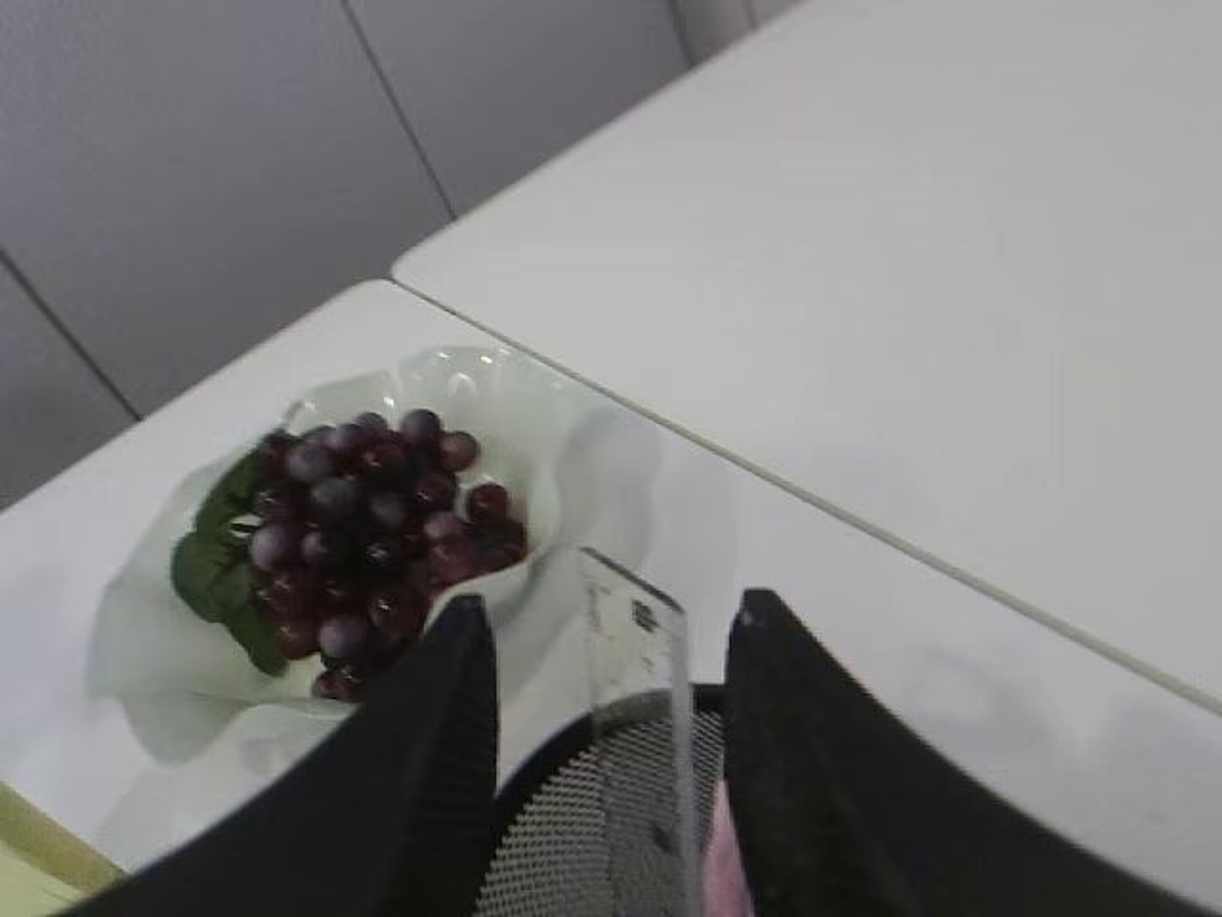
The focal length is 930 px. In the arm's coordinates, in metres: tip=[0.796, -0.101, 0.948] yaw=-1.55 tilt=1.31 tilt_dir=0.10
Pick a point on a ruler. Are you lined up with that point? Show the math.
Ruler: pixel (640, 698)
Spot straight below the gripper: (727, 855)
Gap right in the picture ~ -0.009 m
Gap up in the picture ~ 0.019 m
Picture right, in the arm's axes = (cos(yaw), sin(yaw)) = (cos(-1.55), sin(-1.55)) = (0.021, -1.000)
Picture up, in the arm's axes = (-sin(yaw), cos(yaw)) = (1.000, 0.021)
Move = gap right * picture right + gap up * picture up = -0.009 * (0.021, -1.000) + 0.019 * (1.000, 0.021) = (0.019, 0.009) m
New position = tip + move = (0.796, -0.101) + (0.019, 0.009) = (0.815, -0.092) m
Length of the move = sqrt(0.019**2 + 0.009**2) = 0.021 m
Lined up (within 0.02 m)? 0.021 >= 0.02, so no
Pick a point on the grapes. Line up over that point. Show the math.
Grapes: pixel (363, 532)
Spot straight below the gripper: (727, 855)
Gap right in the picture ~ -0.141 m
Gap up in the picture ~ 0.183 m
Picture right, in the arm's axes = (cos(yaw), sin(yaw)) = (cos(-1.55), sin(-1.55)) = (0.021, -1.000)
Picture up, in the arm's axes = (-sin(yaw), cos(yaw)) = (1.000, 0.021)
Move = gap right * picture right + gap up * picture up = -0.141 * (0.021, -1.000) + 0.183 * (1.000, 0.021) = (0.180, 0.145) m
New position = tip + move = (0.796, -0.101) + (0.180, 0.145) = (0.976, 0.044) m
Length of the move = sqrt(0.180**2 + 0.145**2) = 0.231 m
Lined up before the move (within 0.02 m)? 0.231 >= 0.02, so no
